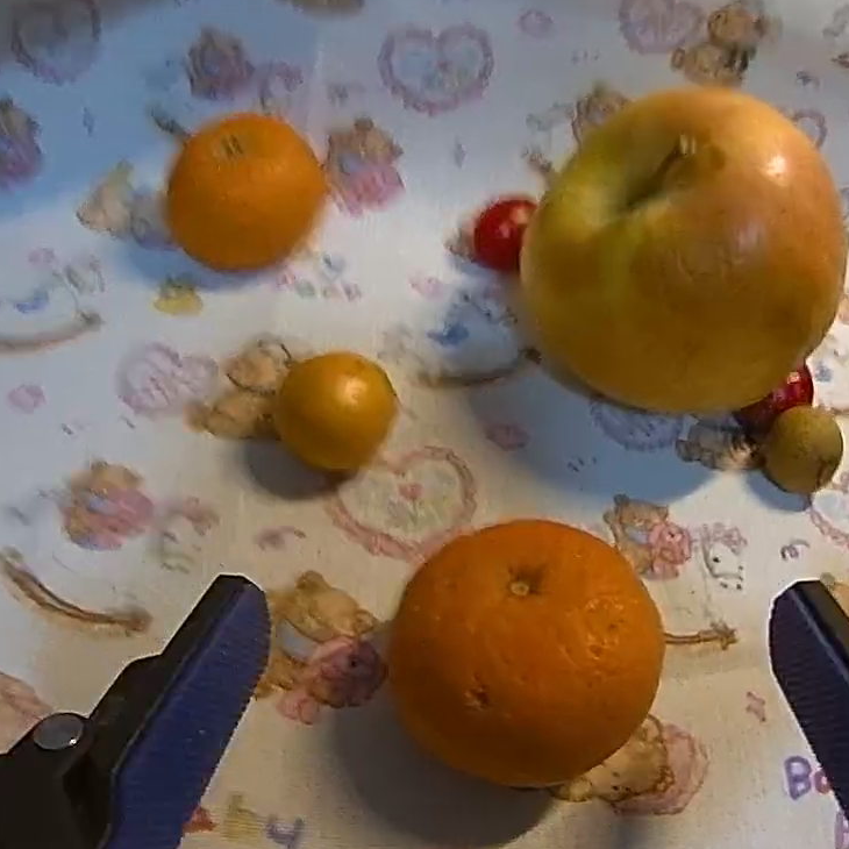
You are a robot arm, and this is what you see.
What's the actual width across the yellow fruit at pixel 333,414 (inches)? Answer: 1.1
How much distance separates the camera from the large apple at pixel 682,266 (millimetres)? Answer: 149
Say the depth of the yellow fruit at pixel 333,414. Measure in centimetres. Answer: 15.5
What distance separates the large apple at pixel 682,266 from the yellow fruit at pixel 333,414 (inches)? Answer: 3.2
